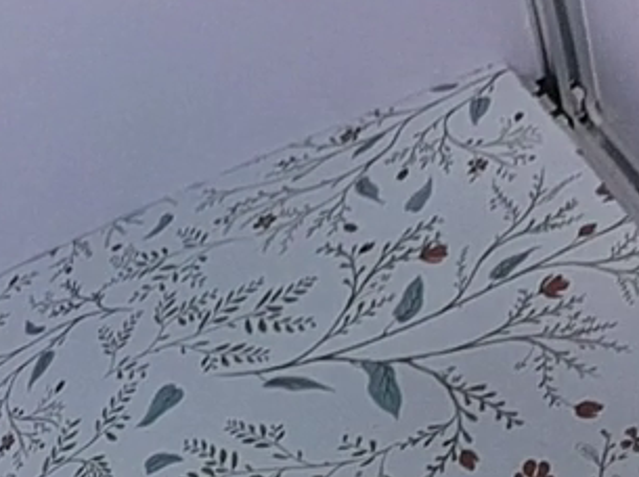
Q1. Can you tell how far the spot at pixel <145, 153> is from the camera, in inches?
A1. 20.3 inches.

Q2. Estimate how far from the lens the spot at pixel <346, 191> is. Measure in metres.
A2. 0.463 metres.

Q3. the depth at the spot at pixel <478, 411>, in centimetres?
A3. 31.1 centimetres.

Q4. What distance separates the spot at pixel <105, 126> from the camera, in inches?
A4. 19.6 inches.

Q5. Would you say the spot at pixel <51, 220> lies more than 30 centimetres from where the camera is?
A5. Yes.

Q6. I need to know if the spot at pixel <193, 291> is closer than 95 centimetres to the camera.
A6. Yes.

